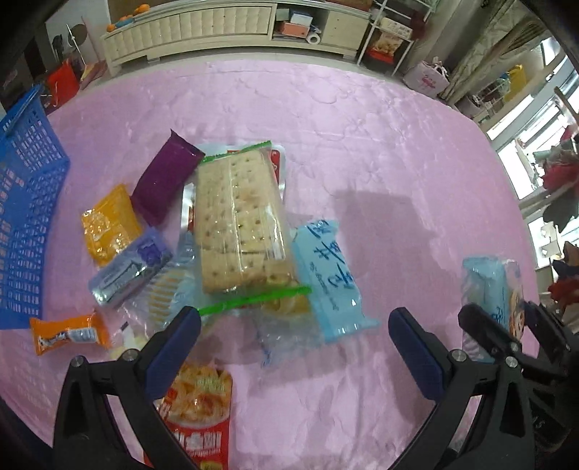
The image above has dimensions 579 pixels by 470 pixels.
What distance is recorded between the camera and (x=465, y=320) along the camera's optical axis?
0.320ft

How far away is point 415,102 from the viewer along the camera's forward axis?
0.27 metres

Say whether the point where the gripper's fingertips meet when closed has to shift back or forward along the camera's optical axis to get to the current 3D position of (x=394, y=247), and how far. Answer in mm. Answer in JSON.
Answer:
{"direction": "forward", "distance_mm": 41}

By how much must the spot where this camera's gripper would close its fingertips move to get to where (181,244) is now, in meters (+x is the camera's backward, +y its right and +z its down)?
(-0.010, -0.077, -0.033)

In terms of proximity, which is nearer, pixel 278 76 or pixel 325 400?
pixel 325 400

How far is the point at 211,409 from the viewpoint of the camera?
4.13 inches

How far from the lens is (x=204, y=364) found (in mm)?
119

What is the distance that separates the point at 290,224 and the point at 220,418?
14.6 centimetres

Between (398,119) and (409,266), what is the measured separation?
0.651ft

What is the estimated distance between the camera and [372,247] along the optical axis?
0.551 feet

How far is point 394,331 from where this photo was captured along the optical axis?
0.09 m

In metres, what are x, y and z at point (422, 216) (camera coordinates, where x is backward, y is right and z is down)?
(-0.189, 0.126, -0.025)

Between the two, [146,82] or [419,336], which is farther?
[146,82]

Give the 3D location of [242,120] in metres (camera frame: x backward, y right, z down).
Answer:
(-0.187, -0.048, -0.117)

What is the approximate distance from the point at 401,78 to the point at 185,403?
5.882 feet

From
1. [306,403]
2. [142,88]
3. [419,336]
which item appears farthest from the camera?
[142,88]

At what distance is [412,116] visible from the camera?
0.25 m

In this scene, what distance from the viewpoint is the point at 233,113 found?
189 millimetres

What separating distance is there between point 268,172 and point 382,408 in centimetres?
19.7

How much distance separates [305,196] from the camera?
17.1 cm

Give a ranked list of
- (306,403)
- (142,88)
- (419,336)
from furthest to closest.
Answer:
(142,88), (306,403), (419,336)

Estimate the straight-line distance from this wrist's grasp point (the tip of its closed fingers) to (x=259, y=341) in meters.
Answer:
0.04

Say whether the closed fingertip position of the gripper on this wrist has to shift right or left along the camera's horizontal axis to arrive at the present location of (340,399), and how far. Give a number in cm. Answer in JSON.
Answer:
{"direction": "right", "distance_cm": 3.4}

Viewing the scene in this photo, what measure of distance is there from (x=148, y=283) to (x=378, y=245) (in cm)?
17.5

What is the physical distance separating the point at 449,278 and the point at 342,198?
0.13 m

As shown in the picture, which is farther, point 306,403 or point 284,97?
point 284,97

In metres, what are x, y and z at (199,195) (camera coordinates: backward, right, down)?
(-0.131, -0.060, -0.030)
